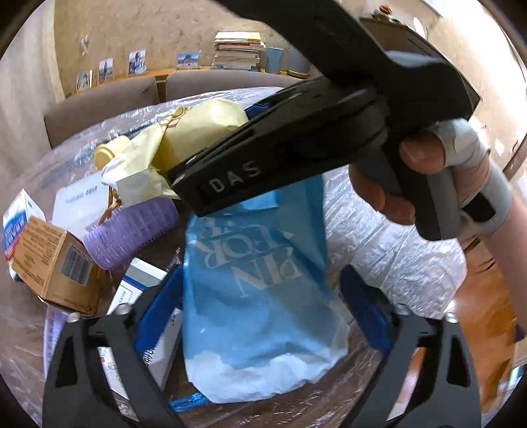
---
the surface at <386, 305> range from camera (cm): 7
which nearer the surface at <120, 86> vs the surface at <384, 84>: surface at <384, 84>
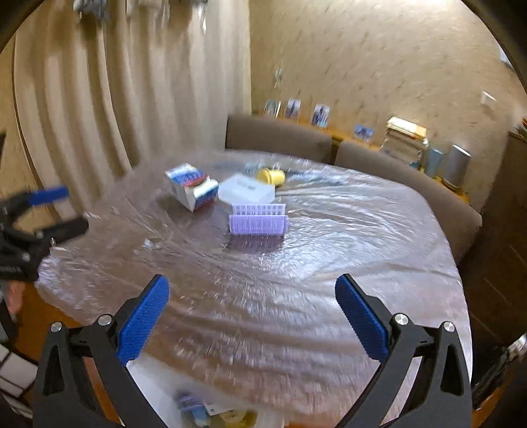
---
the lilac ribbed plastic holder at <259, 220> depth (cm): 25
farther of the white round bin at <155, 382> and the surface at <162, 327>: surface at <162, 327>
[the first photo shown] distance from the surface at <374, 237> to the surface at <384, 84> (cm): 17
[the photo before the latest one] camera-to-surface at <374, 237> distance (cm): 19
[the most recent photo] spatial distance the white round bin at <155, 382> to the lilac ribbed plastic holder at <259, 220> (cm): 21
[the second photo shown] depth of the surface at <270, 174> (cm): 34
